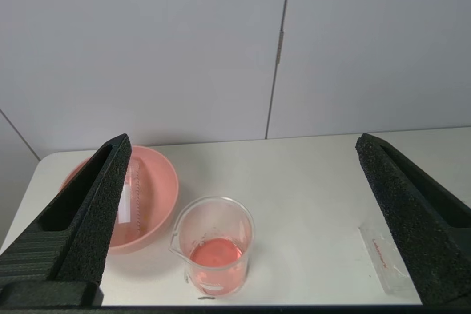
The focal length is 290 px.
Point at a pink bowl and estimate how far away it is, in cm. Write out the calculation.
Pixel: (159, 176)
Edges: (137, 250), (159, 152)
Span in the image = √((159 − 137)² + (250 − 152)²) = 100 px
Physical span ≈ 12.9 cm
Depth = focal length × physical span ÷ span in the image = 290 × 12.9 ÷ 100 = 37.4 cm
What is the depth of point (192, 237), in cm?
35.6
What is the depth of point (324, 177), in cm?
45.5
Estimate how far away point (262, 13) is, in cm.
33.6
